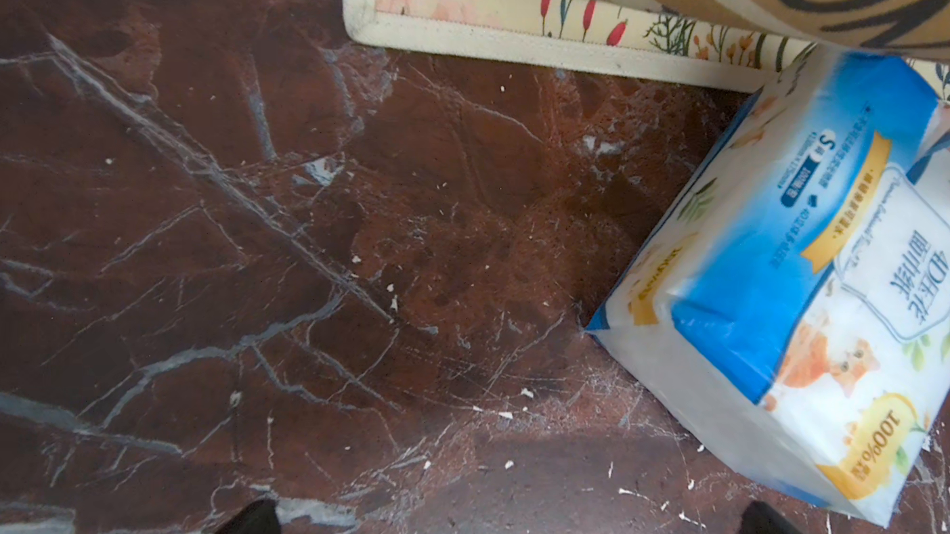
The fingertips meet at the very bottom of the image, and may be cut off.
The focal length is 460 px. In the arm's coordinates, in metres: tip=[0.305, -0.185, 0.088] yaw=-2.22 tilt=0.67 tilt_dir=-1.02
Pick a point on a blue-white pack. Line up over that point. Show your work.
Blue-white pack: at (794, 308)
Spot straight below the gripper: (455, 448)
Offset right in the picture ~ 0.083 m
Offset up in the picture ~ 0.044 m
Picture right, in the arm's axes = (cos(yaw), sin(yaw)) = (cos(-2.22), sin(-2.22)) = (-0.605, -0.797)
Picture up, in the arm's axes = (-sin(yaw), cos(yaw)) = (0.797, -0.605)
Move = offset right * picture right + offset up * picture up = 0.083 * (-0.605, -0.797) + 0.044 * (0.797, -0.605) = (-0.015, -0.093) m
Goal = tip + move = (0.305, -0.185) + (-0.015, -0.093) = (0.290, -0.278) m
Distance to move = sqrt((-0.015)**2 + (-0.093)**2) = 0.094 m
Already lined up (within 0.02 m)? 0.094 >= 0.02, so no
